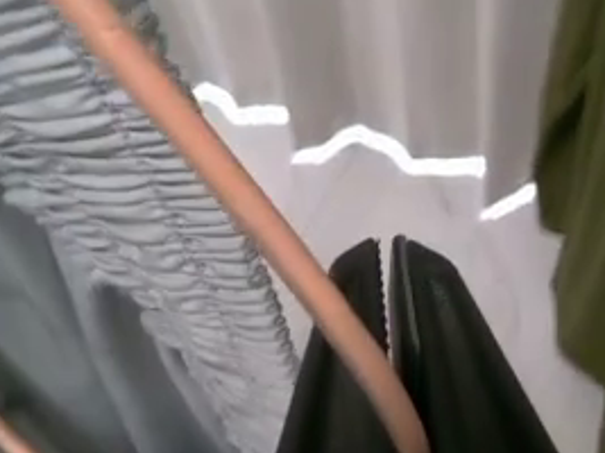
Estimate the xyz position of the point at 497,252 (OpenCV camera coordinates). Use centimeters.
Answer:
(35.0, 4.7, 130.1)

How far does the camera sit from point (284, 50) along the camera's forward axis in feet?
4.408

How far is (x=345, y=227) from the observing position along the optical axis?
4.564 ft

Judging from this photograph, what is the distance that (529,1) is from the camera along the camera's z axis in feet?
3.475

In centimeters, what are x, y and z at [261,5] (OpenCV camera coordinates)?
(-7.0, -37.6, 127.7)

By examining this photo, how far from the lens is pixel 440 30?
3.904 feet

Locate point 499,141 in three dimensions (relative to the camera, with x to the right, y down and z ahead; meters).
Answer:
(0.347, -0.150, 1.290)

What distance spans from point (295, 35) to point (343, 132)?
265 mm

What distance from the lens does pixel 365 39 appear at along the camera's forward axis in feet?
4.290

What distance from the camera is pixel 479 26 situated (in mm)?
1147

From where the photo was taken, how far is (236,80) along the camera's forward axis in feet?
4.960

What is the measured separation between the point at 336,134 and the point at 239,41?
0.897 feet

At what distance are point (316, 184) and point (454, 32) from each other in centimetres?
42.9

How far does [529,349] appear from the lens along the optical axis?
1.170 meters

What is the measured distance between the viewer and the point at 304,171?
4.943 feet
